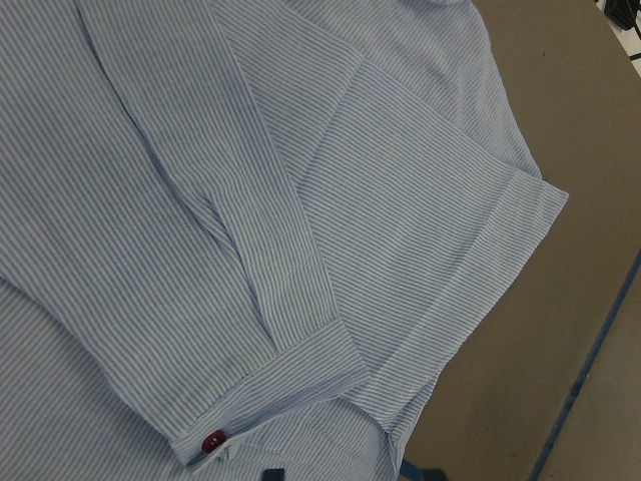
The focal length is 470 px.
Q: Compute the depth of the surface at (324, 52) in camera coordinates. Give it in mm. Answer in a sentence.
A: Judging by eye, the surface at (324, 52) is 275mm from the camera.
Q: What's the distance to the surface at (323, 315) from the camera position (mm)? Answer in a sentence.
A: The surface at (323, 315) lies at roughly 279mm from the camera.
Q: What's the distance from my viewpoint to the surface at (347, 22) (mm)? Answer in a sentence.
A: The range from the camera to the surface at (347, 22) is 282mm.
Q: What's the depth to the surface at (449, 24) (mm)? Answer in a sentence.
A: Seen from the camera, the surface at (449, 24) lies at a depth of 316mm.
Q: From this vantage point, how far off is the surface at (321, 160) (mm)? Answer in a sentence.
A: Seen from the camera, the surface at (321, 160) lies at a depth of 278mm.
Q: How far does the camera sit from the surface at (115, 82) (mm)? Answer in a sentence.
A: The z-distance from the camera to the surface at (115, 82) is 223mm.
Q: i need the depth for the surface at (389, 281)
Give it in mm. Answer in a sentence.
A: Seen from the camera, the surface at (389, 281) lies at a depth of 304mm.
